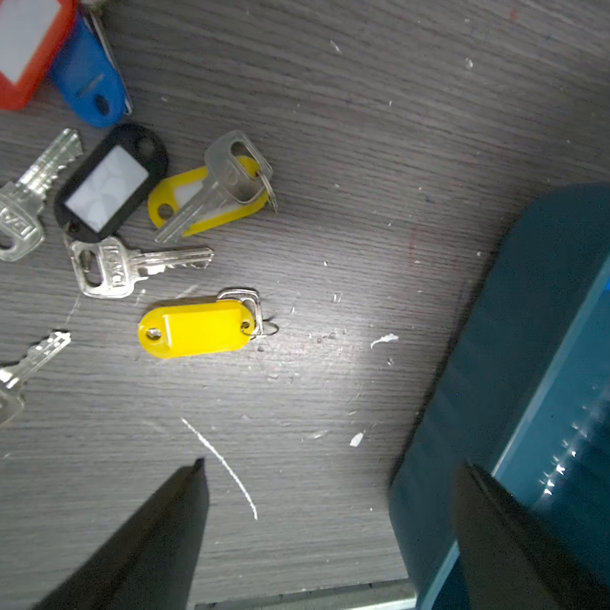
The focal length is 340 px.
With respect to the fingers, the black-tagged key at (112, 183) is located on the left.
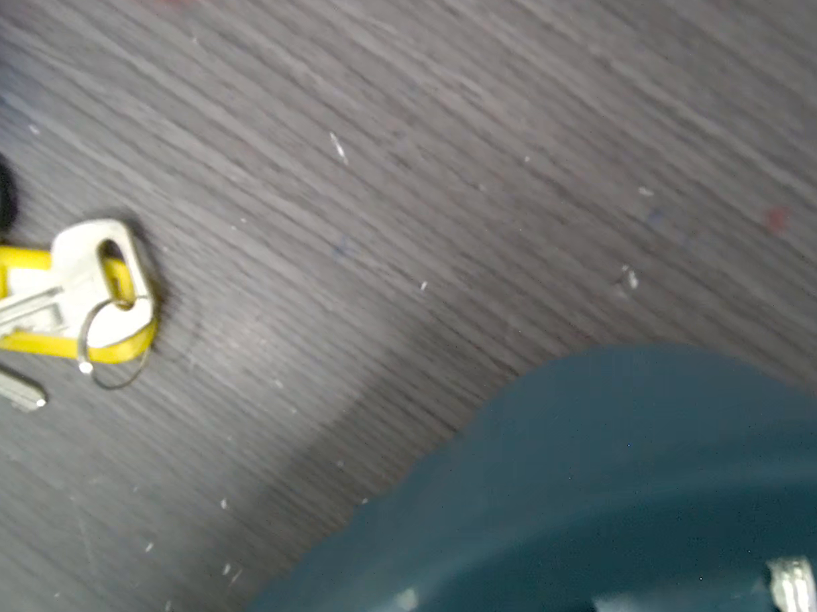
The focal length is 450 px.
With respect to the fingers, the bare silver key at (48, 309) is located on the left.
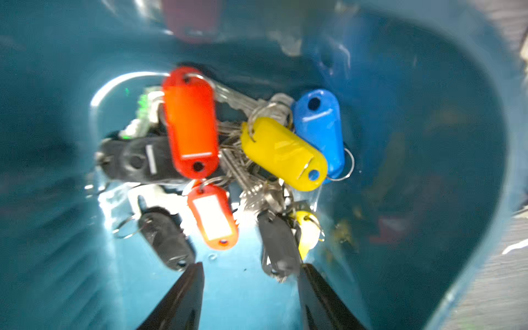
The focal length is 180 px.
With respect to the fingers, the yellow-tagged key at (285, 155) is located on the right.
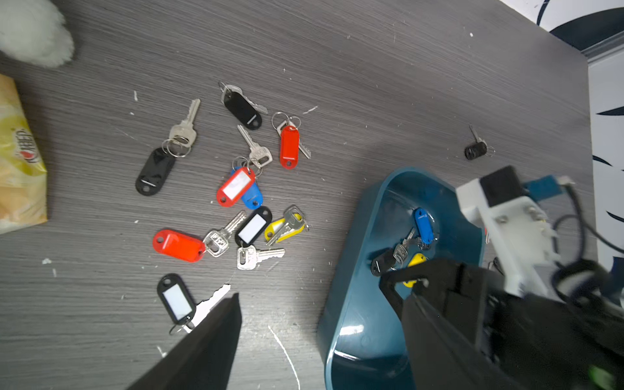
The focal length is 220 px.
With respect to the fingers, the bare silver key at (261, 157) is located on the left.
